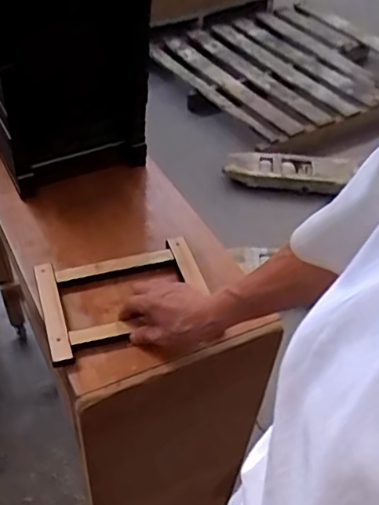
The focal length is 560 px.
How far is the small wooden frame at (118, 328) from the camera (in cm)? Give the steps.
Endpoints: (42, 317), (206, 282)
Actual size ≈ 24.4 cm
Apparent size = √((206 - 42)² + (317 - 282)²) = 168 px
Depth = focal length × actual size / apparent size = 560 × 24.4 / 168 = 81.3 cm
